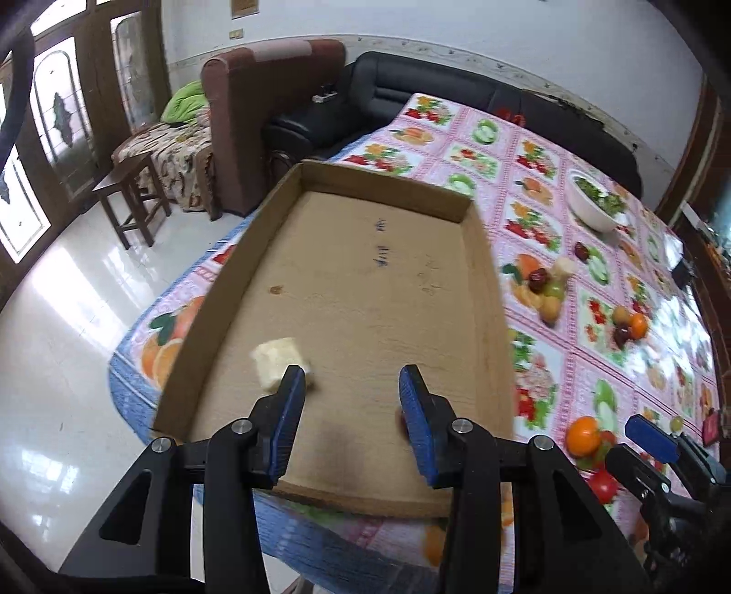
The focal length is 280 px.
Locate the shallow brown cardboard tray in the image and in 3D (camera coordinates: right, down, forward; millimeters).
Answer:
(478, 256), at (122, -42, 251)

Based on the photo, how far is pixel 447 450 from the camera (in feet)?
0.22

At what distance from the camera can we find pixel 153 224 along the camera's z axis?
58.12 inches

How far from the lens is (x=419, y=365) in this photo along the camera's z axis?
0.20 meters

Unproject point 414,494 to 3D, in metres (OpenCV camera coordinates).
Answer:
(0.039, 0.121, 0.142)

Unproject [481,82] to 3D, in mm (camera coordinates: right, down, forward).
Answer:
(692, -1165, 1050)

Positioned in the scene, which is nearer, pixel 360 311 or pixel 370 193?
pixel 360 311

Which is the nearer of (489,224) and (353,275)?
(353,275)

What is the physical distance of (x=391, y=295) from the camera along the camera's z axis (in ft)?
0.76

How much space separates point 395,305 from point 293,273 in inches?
3.53

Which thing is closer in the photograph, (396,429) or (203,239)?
(396,429)

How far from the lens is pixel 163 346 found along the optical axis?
18.8cm

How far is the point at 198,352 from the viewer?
16.5 cm

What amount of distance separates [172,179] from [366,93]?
4.174 ft

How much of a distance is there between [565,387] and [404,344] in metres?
0.17

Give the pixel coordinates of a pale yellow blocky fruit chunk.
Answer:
[280, 363]

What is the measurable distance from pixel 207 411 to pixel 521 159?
0.62 m

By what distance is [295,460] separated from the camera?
0.15 metres

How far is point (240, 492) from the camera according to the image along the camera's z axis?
0.166 feet
